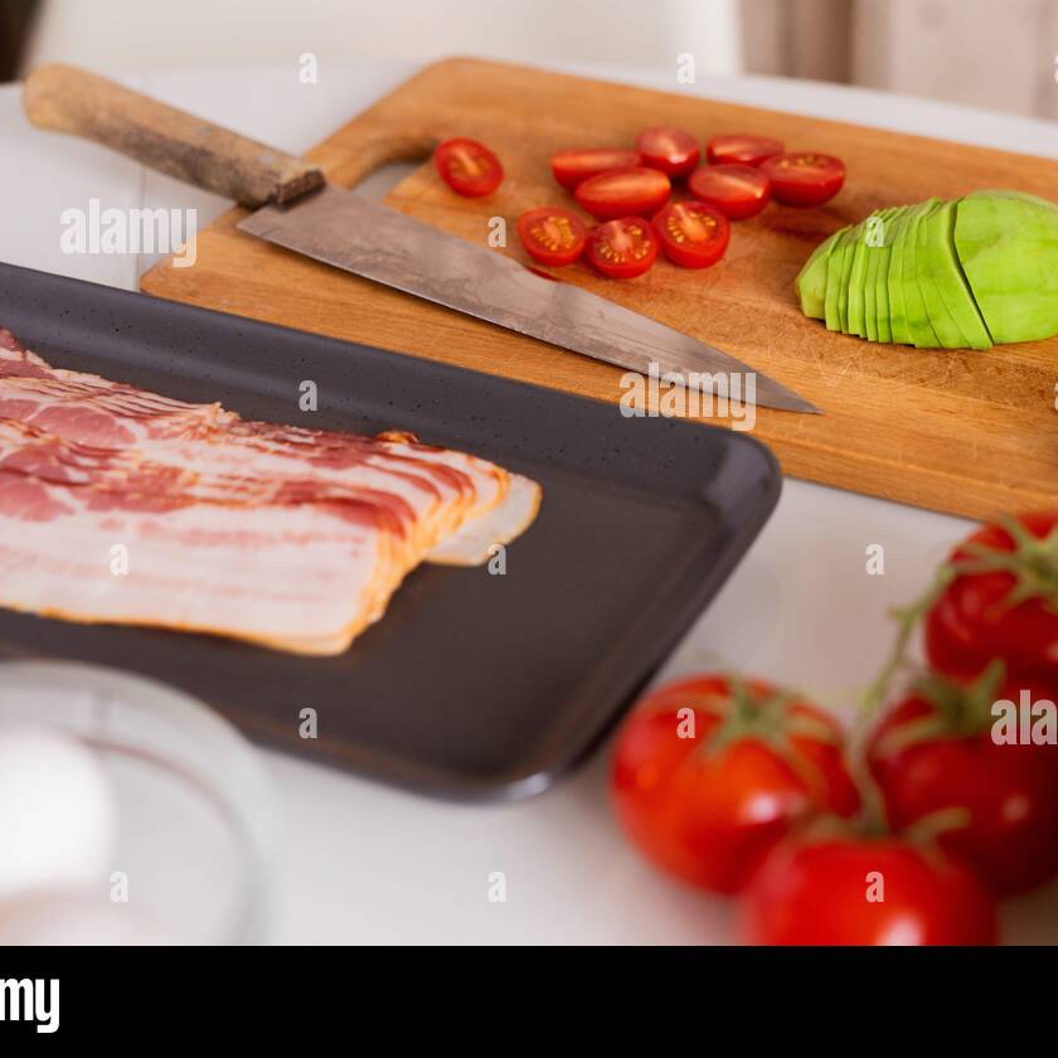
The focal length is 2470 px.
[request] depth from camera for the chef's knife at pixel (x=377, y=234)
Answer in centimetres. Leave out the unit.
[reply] 86.6
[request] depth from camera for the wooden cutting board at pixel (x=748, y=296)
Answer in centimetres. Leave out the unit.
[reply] 84.9
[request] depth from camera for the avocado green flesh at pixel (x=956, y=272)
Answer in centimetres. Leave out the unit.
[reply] 80.7
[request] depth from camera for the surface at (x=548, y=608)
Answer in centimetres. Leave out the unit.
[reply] 69.4
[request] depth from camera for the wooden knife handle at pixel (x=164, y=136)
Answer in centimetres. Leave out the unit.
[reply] 90.8
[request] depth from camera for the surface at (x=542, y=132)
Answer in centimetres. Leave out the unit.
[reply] 96.4
